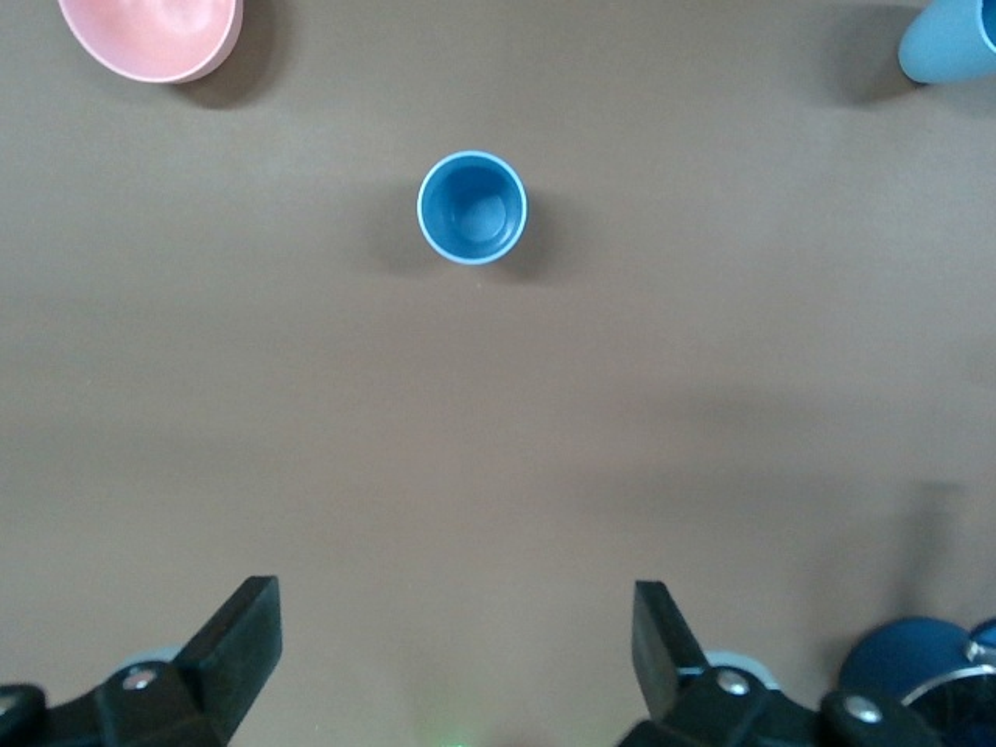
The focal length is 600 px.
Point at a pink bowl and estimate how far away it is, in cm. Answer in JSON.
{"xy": [153, 31], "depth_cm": 48.9}
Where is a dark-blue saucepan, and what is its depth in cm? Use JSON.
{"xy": [911, 662], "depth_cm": 56.8}
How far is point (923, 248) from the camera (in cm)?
53.5
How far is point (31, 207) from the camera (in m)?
0.538
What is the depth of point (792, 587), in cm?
61.4
